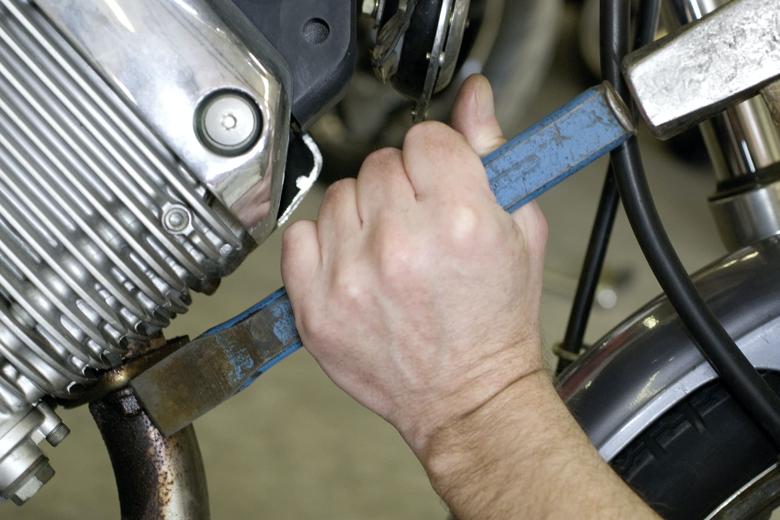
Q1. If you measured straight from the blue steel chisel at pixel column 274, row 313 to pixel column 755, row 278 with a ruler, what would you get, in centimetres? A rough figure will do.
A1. 21

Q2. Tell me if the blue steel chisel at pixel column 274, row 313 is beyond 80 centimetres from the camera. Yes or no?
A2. No

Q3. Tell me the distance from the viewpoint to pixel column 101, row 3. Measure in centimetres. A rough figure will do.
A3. 32

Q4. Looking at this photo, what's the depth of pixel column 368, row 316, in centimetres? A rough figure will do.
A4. 34

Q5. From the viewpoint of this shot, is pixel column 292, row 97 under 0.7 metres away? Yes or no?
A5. Yes

